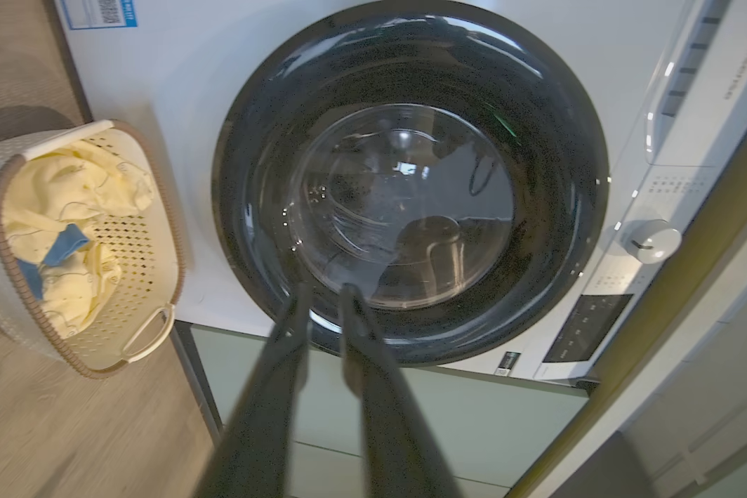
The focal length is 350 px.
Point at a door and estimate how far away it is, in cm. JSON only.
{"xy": [413, 182], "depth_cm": 45.6}
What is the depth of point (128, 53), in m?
0.429
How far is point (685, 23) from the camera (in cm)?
29.7
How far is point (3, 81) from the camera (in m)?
0.398
